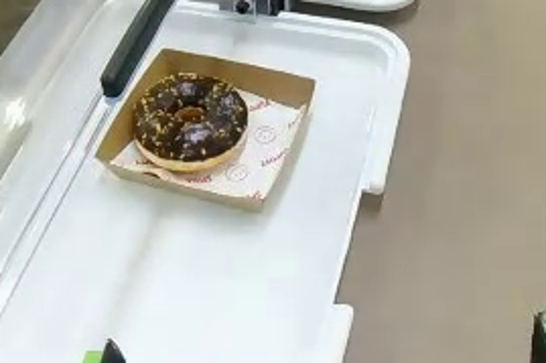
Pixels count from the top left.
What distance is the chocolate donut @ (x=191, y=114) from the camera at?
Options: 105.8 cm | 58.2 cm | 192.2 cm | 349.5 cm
58.2 cm
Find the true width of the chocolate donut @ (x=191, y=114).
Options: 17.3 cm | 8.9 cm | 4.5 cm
8.9 cm
